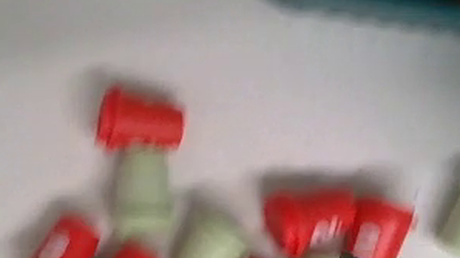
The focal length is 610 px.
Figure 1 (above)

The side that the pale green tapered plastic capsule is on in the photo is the left.
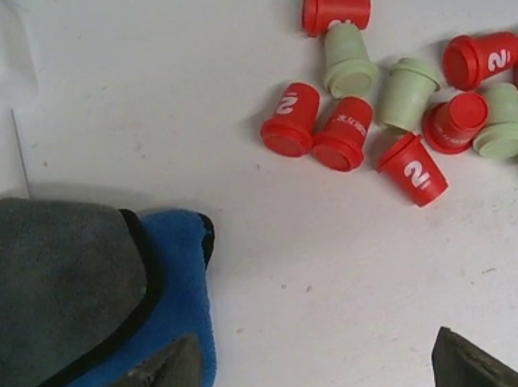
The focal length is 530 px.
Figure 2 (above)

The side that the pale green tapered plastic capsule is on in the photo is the right.
